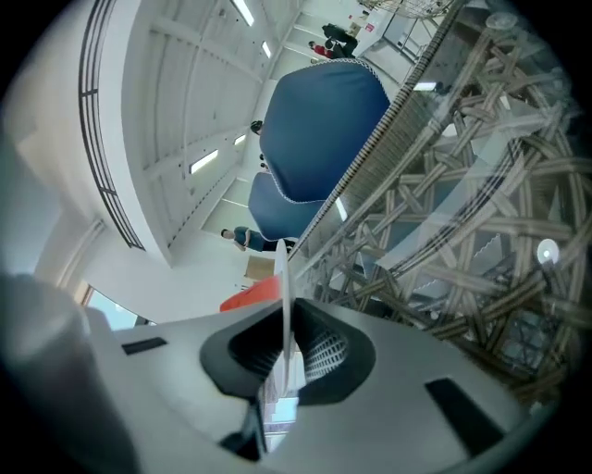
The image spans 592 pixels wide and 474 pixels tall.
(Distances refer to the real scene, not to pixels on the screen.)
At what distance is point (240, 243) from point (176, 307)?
1920 mm

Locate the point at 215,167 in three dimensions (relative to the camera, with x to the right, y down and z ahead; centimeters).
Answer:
(-258.5, -215.0, 392.9)

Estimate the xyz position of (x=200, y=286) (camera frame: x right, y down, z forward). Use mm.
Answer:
(-2051, 1149, 2556)

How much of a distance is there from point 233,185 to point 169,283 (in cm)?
416.6

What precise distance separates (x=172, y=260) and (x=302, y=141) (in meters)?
3.586

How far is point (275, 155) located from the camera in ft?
1.425

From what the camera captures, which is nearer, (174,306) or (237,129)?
(174,306)

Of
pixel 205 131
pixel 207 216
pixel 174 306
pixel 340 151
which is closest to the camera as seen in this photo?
pixel 340 151

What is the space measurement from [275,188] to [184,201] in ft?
11.279

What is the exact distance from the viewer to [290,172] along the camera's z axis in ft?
1.450

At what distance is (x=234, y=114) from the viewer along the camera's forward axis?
10.765 ft

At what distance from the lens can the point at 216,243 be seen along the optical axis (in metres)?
3.372

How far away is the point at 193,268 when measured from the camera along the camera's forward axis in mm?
2723

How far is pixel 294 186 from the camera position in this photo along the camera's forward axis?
46.2 centimetres

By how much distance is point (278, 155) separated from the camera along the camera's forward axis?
0.427m

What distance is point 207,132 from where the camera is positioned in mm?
2597

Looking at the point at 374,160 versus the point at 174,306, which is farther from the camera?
the point at 174,306

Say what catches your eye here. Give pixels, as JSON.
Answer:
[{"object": "watermelon", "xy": [249, 297]}, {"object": "plate", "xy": [285, 277]}]
